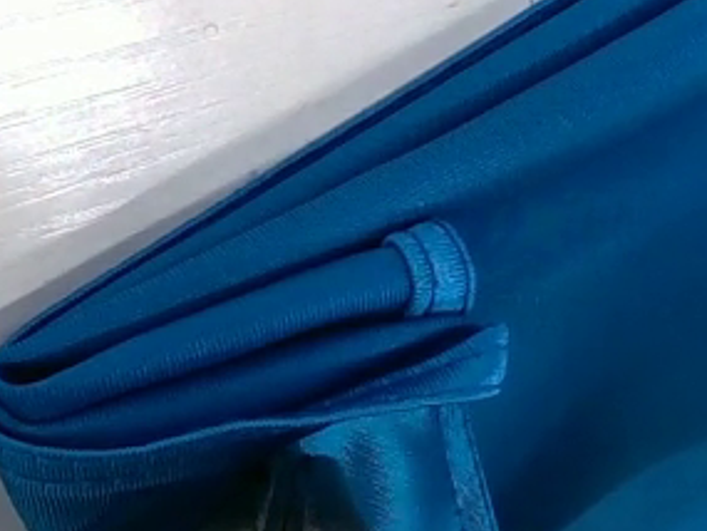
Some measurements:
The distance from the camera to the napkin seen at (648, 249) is 7.1 in.
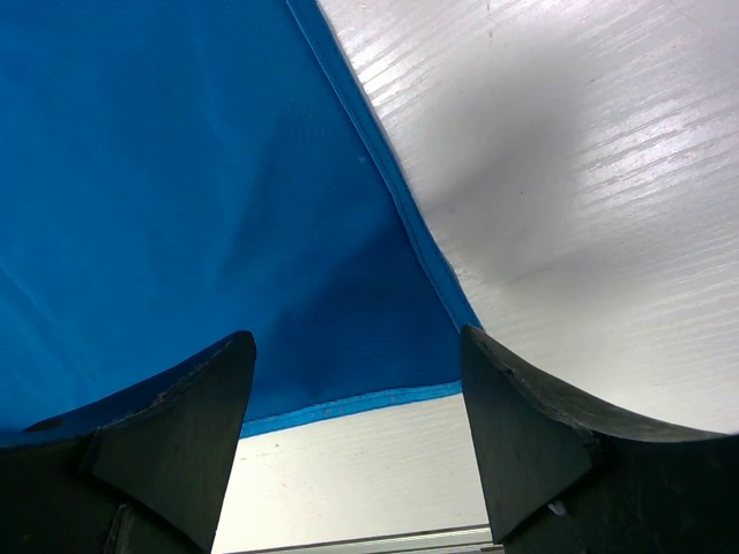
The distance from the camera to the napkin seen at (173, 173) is 7.4 in.
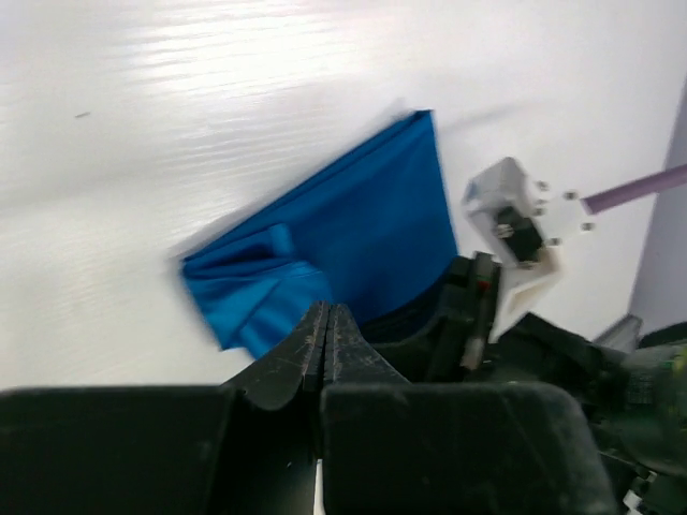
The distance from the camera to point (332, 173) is 10.2 in.
